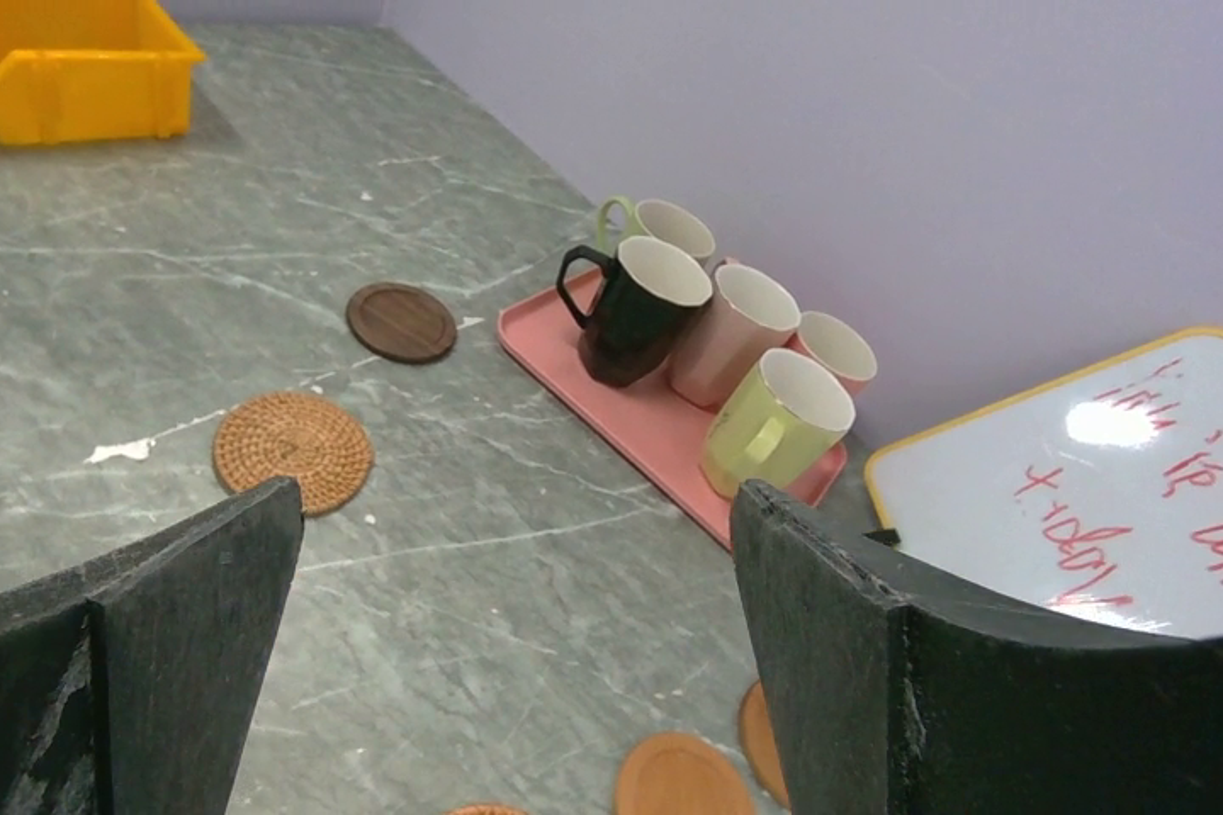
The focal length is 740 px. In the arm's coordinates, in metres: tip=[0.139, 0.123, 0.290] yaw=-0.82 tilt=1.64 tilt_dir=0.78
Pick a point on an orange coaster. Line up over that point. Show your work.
Orange coaster: pixel (676, 780)
Going straight down, the gripper lands: below the image
Gap right in the image: about 0.196 m
Gap up in the image: about 0.052 m
Image right, in the arm's axes = (cos(yaw), sin(yaw)) = (cos(-0.82), sin(-0.82)) = (0.682, -0.731)
Image up, in the arm's axes = (-sin(yaw), cos(yaw)) = (0.731, 0.682)
Move = gap right * image right + gap up * image up = 0.196 * (0.682, -0.731) + 0.052 * (0.731, 0.682) = (0.172, -0.108) m
New position = tip + move = (0.139, 0.123) + (0.172, -0.108) = (0.311, 0.015) m
Length of the move = sqrt(0.172^2 + (-0.108)^2) = 0.203 m
Lined up already (within 0.02 m)? 0.203 >= 0.02, so no
